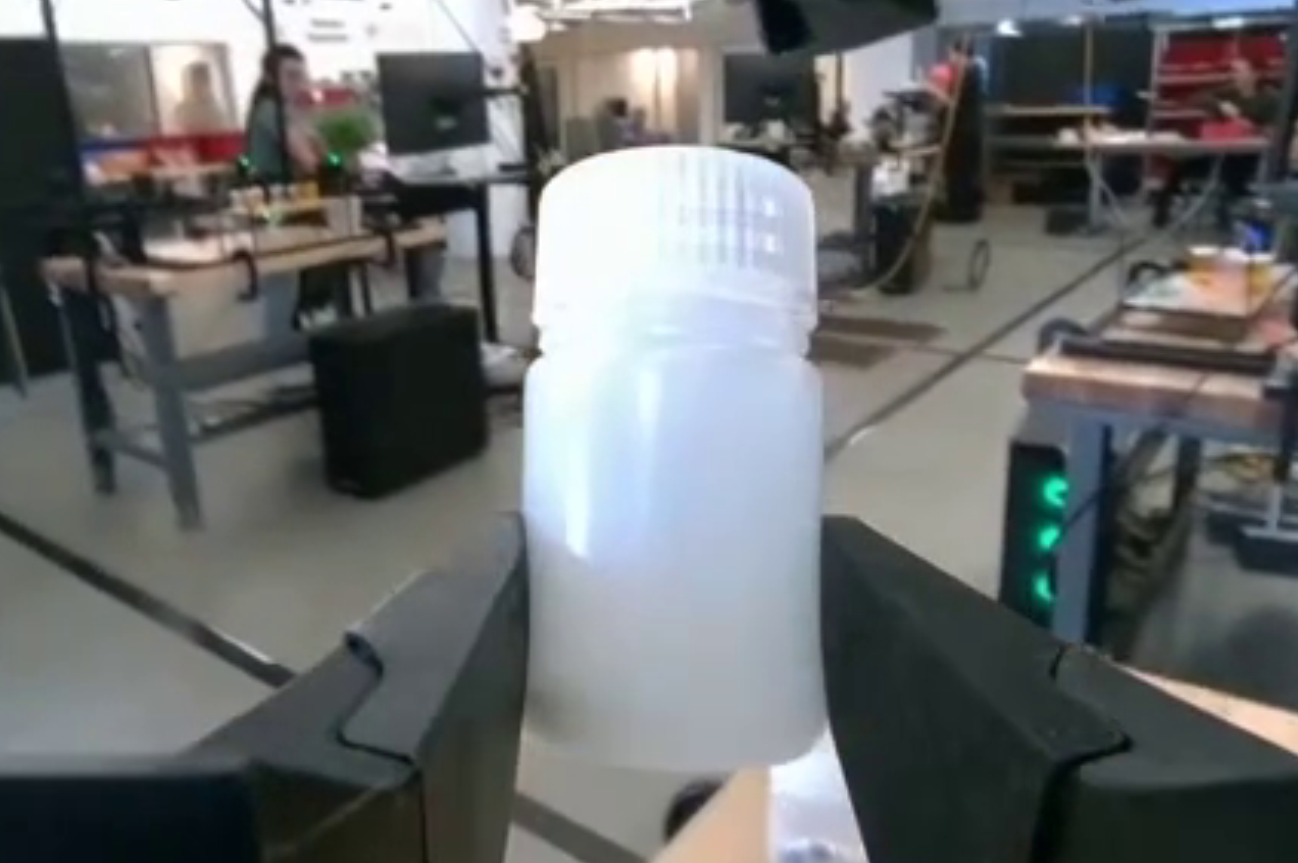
To fit around the bigger white bottle located at (675, 384), the fingers should spread 0.030 meters.
The longest visible dimension of the bigger white bottle located at (675, 384) is 0.061 meters.
From the bigger white bottle located at (675, 384) to the small white-capped bottle located at (818, 861) it is 0.319 meters.
